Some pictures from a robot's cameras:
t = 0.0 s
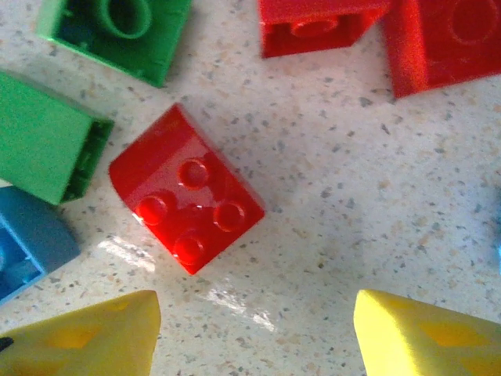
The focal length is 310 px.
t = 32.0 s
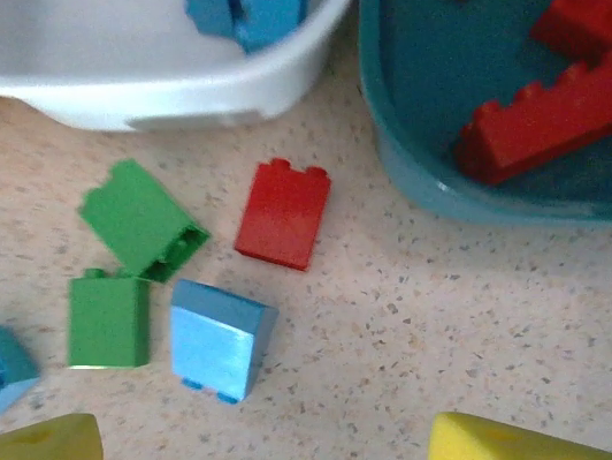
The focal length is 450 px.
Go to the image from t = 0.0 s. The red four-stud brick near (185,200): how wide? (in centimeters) 3.1 centimetres
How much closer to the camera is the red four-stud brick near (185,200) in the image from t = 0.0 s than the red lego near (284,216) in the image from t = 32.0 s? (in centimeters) 9.3 centimetres
